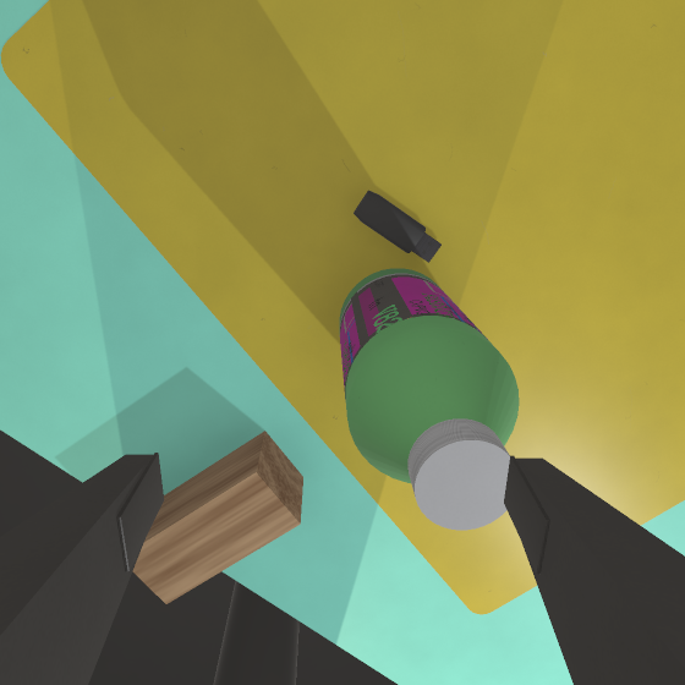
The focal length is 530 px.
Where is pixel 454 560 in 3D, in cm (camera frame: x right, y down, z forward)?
(7.6, 14.8, 36.1)

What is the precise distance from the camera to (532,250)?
29.5cm

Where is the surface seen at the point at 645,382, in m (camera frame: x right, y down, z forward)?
(0.183, 0.024, 0.323)

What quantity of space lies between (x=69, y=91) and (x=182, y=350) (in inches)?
5.60

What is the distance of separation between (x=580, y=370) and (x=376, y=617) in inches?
8.66

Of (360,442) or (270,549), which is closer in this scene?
(360,442)

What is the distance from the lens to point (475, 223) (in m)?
0.289

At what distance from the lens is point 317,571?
1.183ft

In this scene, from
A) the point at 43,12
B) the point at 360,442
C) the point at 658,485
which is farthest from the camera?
the point at 658,485

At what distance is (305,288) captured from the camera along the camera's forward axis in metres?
0.298

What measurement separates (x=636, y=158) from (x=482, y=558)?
0.263 metres

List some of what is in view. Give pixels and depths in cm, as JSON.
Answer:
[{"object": "block", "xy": [220, 518], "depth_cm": 29.0}, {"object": "bottle", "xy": [427, 396], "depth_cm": 17.1}, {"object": "USB stick", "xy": [395, 226], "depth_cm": 28.0}]

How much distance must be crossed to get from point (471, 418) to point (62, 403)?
0.254m

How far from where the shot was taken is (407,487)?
0.341 m

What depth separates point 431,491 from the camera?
0.152 metres

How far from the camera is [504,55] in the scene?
263mm

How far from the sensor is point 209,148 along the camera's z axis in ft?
0.895

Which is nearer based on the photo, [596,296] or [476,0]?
[476,0]
